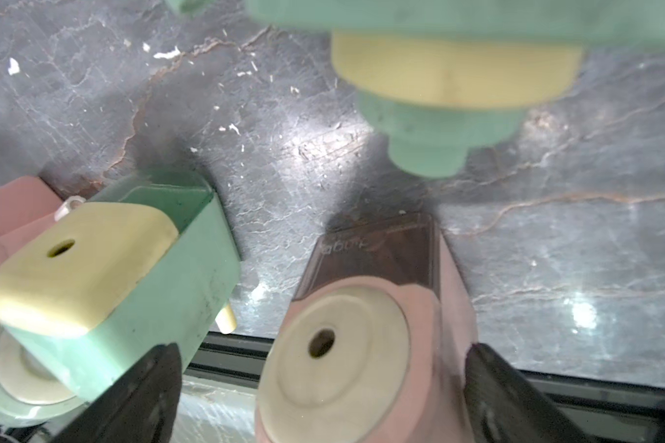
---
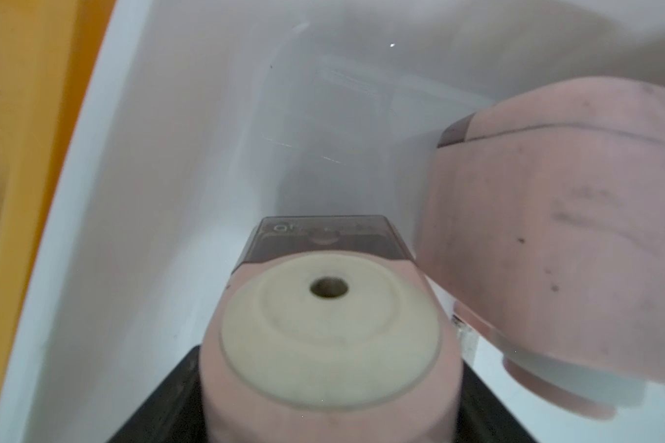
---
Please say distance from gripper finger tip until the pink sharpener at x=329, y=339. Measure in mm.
About 36 millimetres.

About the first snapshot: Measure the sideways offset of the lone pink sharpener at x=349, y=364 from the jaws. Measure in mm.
Right: 7 millimetres.

